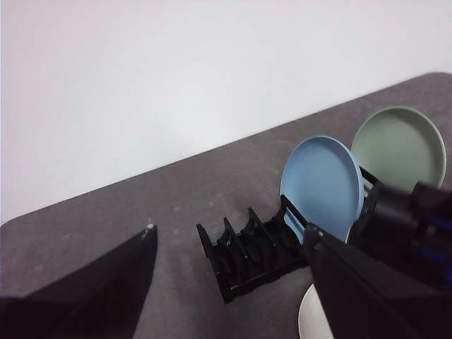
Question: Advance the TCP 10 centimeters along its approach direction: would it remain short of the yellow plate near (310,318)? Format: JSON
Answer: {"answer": true}

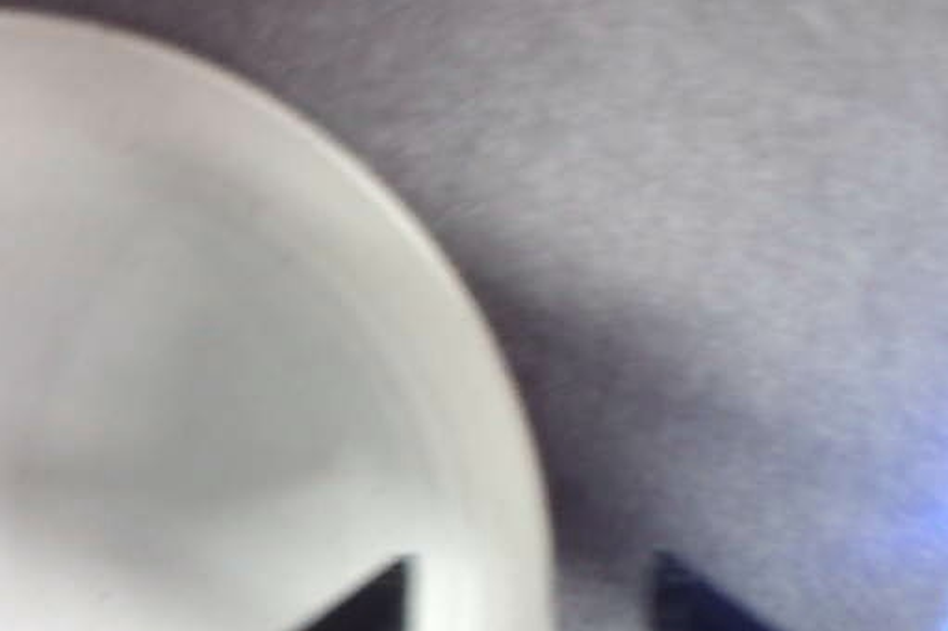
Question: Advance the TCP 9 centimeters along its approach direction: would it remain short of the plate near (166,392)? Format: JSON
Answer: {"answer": false}

